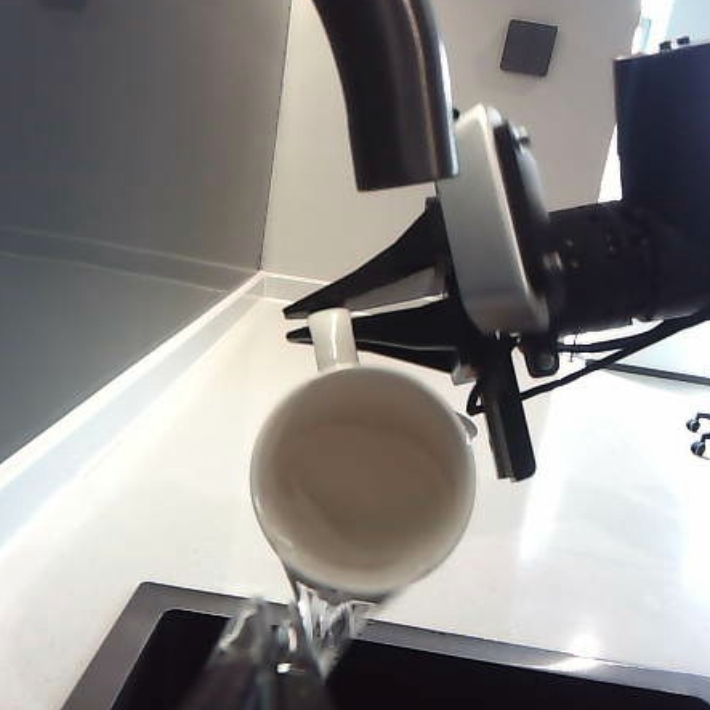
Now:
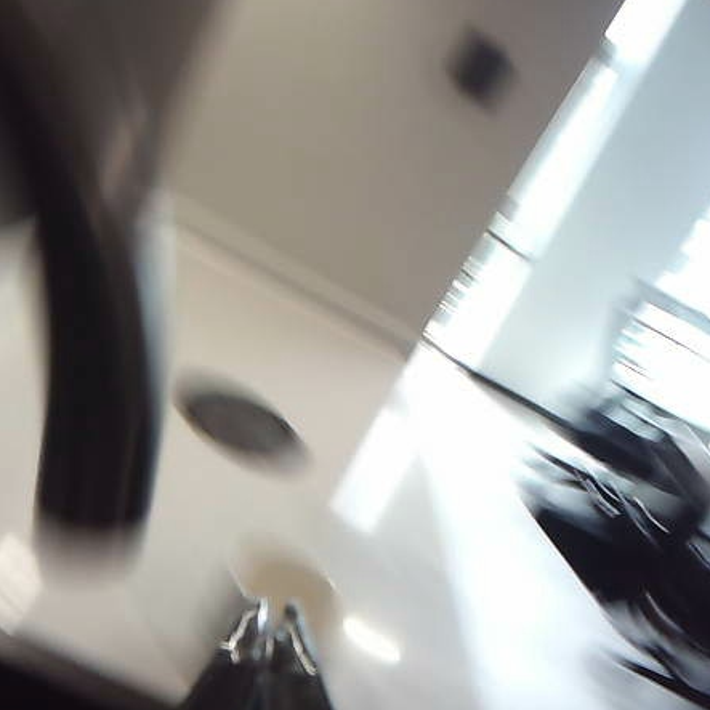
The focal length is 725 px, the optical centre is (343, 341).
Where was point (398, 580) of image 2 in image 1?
[639, 518]
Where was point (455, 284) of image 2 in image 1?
hidden
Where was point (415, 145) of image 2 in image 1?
hidden
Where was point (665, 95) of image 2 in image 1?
out of view
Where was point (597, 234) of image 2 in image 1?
hidden
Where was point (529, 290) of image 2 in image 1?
hidden
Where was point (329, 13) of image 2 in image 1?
hidden
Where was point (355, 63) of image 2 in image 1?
hidden
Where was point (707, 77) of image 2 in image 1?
out of view
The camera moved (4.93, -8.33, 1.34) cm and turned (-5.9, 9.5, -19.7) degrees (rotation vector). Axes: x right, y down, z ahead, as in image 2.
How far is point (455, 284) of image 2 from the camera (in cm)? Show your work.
Same point in image 1: hidden, so can't triangulate
Estimated depth ≈ 141.0 cm
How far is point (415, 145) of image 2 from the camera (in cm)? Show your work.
Same point in image 1: hidden, so can't triangulate
Estimated depth ≈ 131.9 cm
